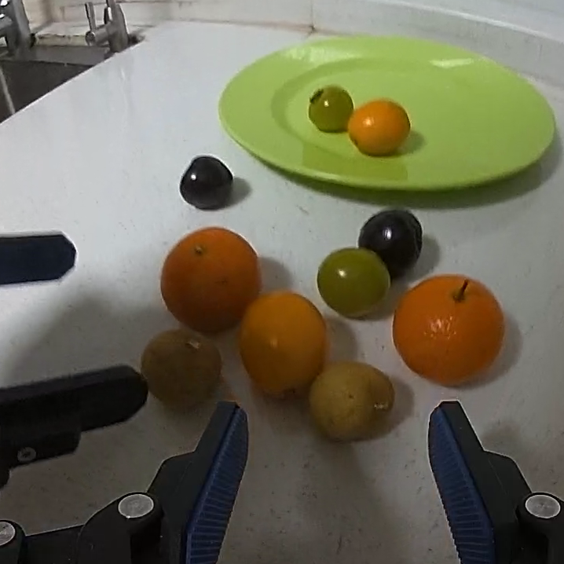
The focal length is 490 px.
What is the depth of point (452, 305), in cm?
15.4
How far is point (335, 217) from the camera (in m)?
0.233
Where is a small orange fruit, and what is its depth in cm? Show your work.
Position in the image: (284, 330)
Edge pixels: (282, 291), (282, 395)
Size in the image = 395 - 291 = 104 px
True size ≈ 3.5 cm
Depth = focal length · true size / size in the image = 490 · 3.5 / 104 = 16.5 cm
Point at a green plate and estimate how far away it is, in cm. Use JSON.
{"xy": [481, 124], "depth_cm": 28.7}
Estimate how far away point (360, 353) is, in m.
0.180
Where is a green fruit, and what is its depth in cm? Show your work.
Position in the image: (354, 280)
Edge pixels: (317, 282), (390, 282)
Size in the image = 390 - 317 = 73 px
True size ≈ 2.7 cm
Depth = focal length · true size / size in the image = 490 · 2.7 / 73 = 18.1 cm
